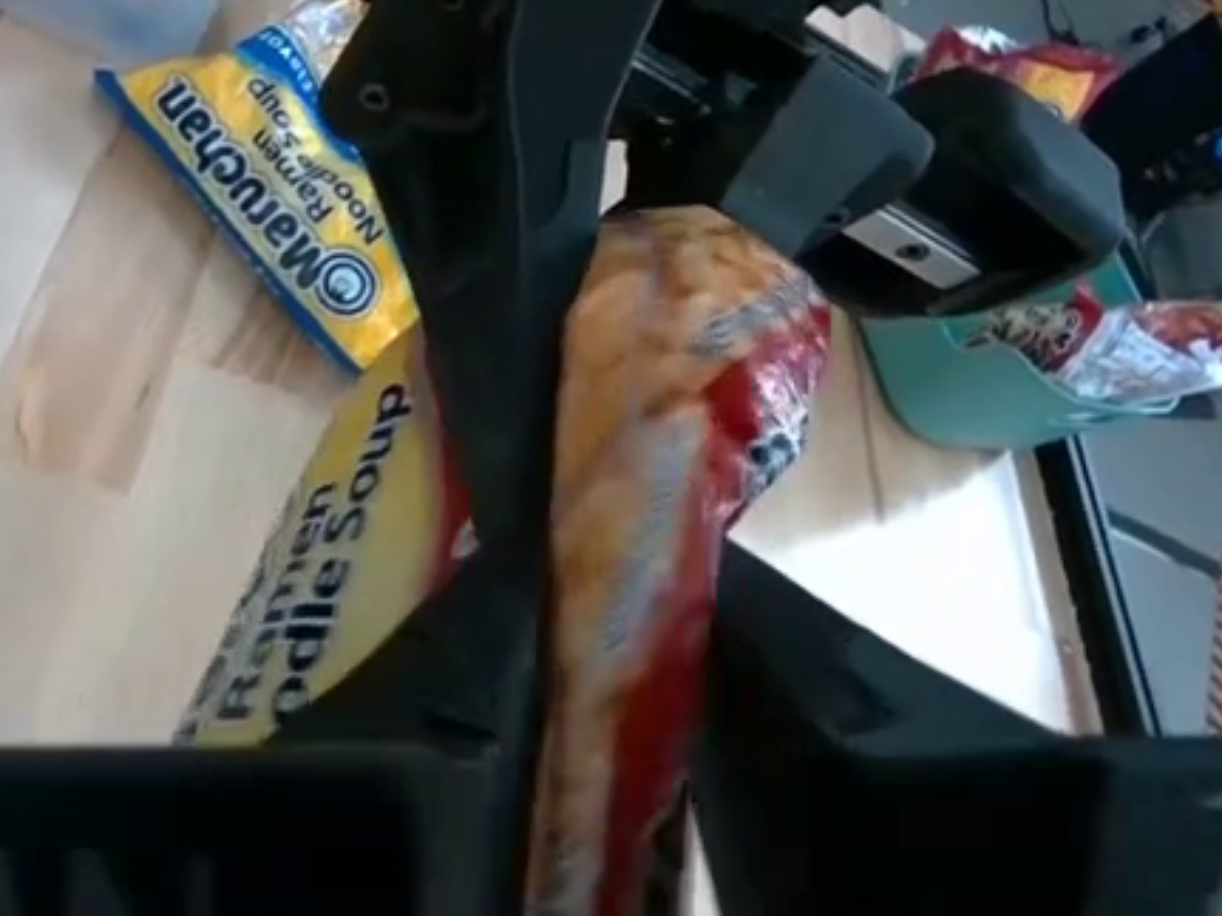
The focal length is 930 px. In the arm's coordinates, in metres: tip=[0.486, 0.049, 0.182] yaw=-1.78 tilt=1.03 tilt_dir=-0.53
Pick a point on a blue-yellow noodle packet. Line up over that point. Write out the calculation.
Blue-yellow noodle packet: pixel (225, 112)
Spot straight below the gripper: (621, 557)
Gap right in the picture ≈ -0.053 m
Gap up in the picture ≈ 0.196 m
Picture right, in the arm's axes = (cos(yaw), sin(yaw)) = (cos(-1.78), sin(-1.78)) = (-0.208, -0.978)
Picture up, in the arm's axes = (-sin(yaw), cos(yaw)) = (0.978, -0.208)
Move = gap right × picture right + gap up × picture up = -0.053 × (-0.208, -0.978) + 0.196 × (0.978, -0.208) = (0.203, 0.011) m
Target = tip + move = (0.486, 0.049) + (0.203, 0.011) = (0.689, 0.060) m
Length of the move = √(0.203² + 0.011²) = 0.203 m
Lined up before moving (within 0.02 m)? 0.203 ≥ 0.02, so no
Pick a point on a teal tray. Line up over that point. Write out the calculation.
Teal tray: pixel (973, 401)
Spot straight below the gripper: (621, 557)
Gap right in the picture ≈ 0.290 m
Gap up in the picture ≈ 0.192 m
Picture right, in the arm's axes = (cos(yaw), sin(yaw)) = (cos(-1.78), sin(-1.78)) = (-0.208, -0.978)
Picture up, in the arm's axes = (-sin(yaw), cos(yaw)) = (0.978, -0.208)
Move = gap right × picture right + gap up × picture up = 0.290 × (-0.208, -0.978) + 0.192 × (0.978, -0.208) = (0.127, -0.324) m
Target = tip + move = (0.486, 0.049) + (0.127, -0.324) = (0.613, -0.275) m
Length of the move = √(0.127² + (-0.324)²) = 0.348 m
Lined up before moving (within 0.02 m)? 0.348 ≥ 0.02, so no
